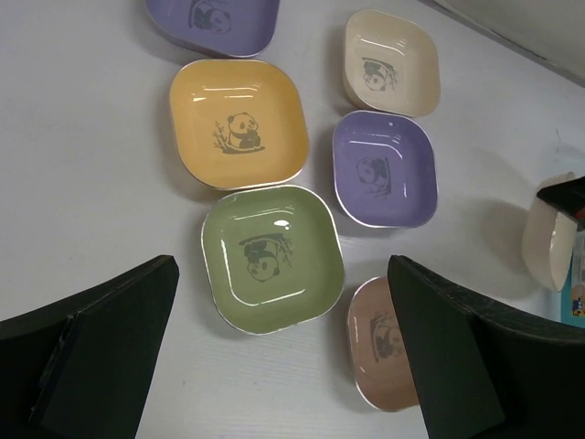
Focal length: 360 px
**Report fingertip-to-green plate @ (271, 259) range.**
Right now, the green plate @ (271, 259) is 24.4 cm from the gripper tips.

